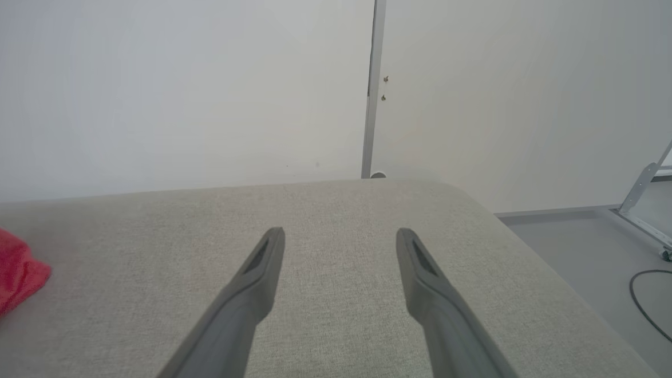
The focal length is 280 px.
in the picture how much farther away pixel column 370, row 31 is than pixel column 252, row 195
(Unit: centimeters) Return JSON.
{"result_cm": 10.6}
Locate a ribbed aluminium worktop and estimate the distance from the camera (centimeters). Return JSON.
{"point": null, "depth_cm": null}
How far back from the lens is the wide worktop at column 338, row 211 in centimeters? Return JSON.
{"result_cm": 36.2}
